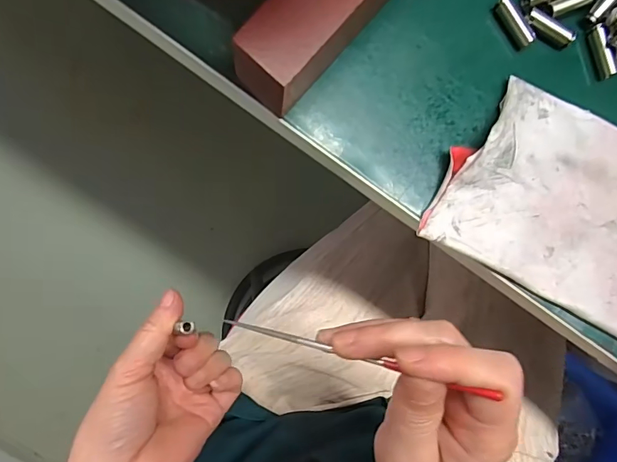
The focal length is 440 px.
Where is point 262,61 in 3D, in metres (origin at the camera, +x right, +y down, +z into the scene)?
(-0.016, -0.061, 0.165)

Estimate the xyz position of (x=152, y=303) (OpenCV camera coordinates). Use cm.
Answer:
(-38.7, 18.2, 109.5)

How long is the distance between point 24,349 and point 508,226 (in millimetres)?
1147

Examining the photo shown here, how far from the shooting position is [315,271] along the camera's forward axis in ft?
1.331

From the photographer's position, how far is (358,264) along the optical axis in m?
0.393

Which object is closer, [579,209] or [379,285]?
[579,209]

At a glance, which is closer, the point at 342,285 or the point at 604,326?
the point at 604,326

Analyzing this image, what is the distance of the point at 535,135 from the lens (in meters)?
0.198

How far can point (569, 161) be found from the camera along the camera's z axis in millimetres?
202

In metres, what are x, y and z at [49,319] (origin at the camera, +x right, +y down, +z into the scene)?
(-0.614, 0.212, 1.054)

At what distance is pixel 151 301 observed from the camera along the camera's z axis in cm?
110.4

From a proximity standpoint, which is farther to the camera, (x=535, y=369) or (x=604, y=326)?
(x=535, y=369)

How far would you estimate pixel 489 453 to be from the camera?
0.536 ft

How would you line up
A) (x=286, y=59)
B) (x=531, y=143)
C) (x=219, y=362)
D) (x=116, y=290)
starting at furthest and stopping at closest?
(x=116, y=290)
(x=219, y=362)
(x=531, y=143)
(x=286, y=59)

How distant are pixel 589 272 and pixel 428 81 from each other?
0.384ft

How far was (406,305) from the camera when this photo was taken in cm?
38.8

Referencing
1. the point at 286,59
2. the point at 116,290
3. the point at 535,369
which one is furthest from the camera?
the point at 116,290

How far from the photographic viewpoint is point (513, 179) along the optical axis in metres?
0.203

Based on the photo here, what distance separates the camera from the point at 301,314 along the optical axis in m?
0.382

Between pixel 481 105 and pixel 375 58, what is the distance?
54 millimetres

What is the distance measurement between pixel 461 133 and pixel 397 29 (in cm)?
5.6

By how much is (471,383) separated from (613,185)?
125mm
